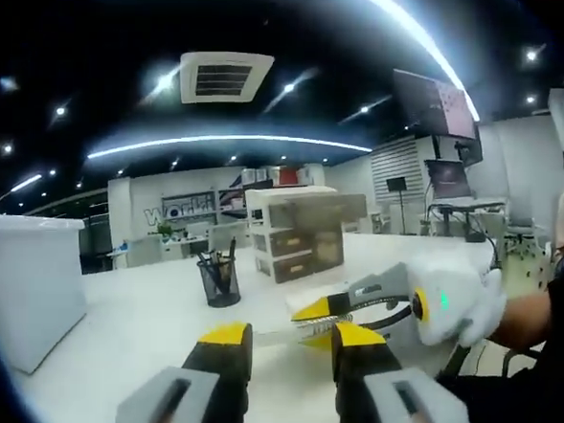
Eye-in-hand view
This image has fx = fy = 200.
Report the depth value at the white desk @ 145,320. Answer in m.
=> about 0.31 m
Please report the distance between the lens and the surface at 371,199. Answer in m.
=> about 5.35 m
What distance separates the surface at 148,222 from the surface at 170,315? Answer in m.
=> about 5.20 m
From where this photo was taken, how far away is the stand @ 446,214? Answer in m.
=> about 0.81 m
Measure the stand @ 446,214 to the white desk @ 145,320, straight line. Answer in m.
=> about 1.29 m
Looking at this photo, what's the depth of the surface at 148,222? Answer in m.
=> about 4.42 m
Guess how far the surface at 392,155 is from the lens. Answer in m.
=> about 4.79 m
